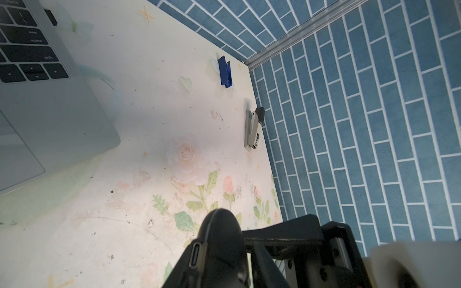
<question>If each object's y is its pixel distance from the top edge of the image, which is farther from zero, the black mouse at column 219, row 249 or the receiver at column 51, row 17? Return JSON.</question>
<answer>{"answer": "the black mouse"}</answer>
<question>Which answer, left or right, is the true side of the gripper where the receiver at column 51, row 17 sits in the camera view? Return JSON.</question>
<answer>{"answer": "left"}</answer>
<question>If a cord tied at the lens exactly reached the receiver at column 51, row 17, would it be too short for the black mouse at column 219, row 249? Return JSON.</question>
<answer>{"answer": "no"}</answer>
<question>At a constant speed, which of the black mouse at column 219, row 249 or the receiver at column 51, row 17 would the camera reach later if heading straight for it? Return JSON.</question>
<answer>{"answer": "the receiver"}</answer>
<question>If the arm was aimed at the receiver at column 51, row 17 but stopped at the black mouse at column 219, row 249, on which side of its target did it miss, left or right? Return JSON.</question>
<answer>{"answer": "right"}</answer>
<question>Using top-left origin pixel coordinates, which of the receiver at column 51, row 17 or the black mouse at column 219, row 249 has the maximum vertical coordinate? Return JSON.</question>
<answer>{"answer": "the black mouse"}</answer>
